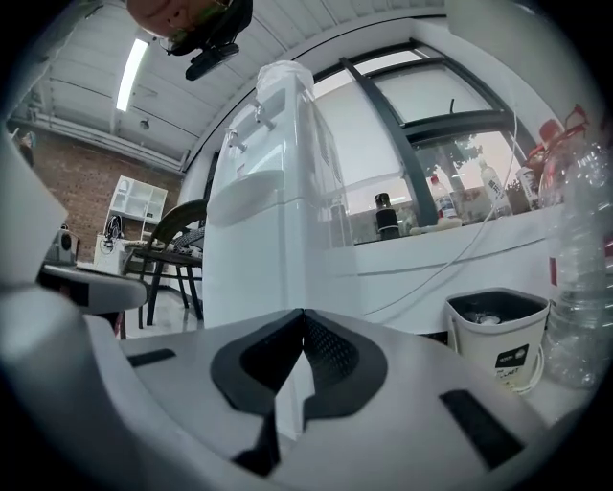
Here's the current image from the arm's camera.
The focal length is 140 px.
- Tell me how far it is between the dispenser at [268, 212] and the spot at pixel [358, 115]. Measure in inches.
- approx. 47 inches
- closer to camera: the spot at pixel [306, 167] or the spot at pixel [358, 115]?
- the spot at pixel [306, 167]
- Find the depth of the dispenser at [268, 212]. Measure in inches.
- approx. 8 inches
